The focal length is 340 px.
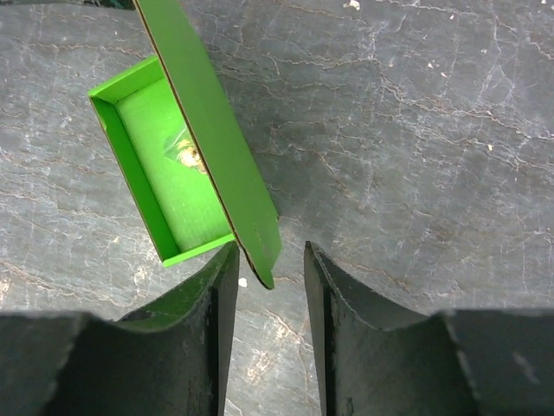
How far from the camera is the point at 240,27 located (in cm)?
23.0

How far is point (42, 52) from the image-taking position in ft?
0.801

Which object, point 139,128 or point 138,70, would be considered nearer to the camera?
point 138,70

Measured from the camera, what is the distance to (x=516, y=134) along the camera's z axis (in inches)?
8.55

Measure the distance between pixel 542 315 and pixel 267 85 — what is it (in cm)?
22.0

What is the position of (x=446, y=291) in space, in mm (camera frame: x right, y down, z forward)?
(115, 56, 227)

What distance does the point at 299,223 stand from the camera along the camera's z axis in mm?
234

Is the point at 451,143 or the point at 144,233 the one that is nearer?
the point at 451,143

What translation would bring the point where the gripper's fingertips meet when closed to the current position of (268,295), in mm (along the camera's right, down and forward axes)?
(-3, 43, 89)

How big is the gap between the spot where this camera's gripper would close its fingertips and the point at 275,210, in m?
0.083

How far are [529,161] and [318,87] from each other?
0.478 ft

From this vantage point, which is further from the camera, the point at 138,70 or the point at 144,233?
the point at 144,233

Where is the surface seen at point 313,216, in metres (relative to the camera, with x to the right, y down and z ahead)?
(0.026, 0.005, 0.232)

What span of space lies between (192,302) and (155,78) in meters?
0.194

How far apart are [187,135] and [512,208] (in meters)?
0.223

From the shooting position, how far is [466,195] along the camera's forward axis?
22.2 cm

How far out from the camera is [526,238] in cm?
22.0

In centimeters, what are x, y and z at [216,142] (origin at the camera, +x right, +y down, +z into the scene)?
(-2.2, -2.5, 12.9)

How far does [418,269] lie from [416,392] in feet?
0.664

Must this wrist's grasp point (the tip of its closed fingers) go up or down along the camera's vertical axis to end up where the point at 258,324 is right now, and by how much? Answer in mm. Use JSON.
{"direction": "down", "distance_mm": 64}

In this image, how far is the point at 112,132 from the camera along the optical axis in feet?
0.731

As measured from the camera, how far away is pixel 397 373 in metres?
0.048

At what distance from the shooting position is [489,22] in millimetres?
215

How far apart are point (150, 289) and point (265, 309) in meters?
0.086

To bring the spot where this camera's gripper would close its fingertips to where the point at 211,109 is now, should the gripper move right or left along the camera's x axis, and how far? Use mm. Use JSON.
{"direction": "left", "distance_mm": 24}
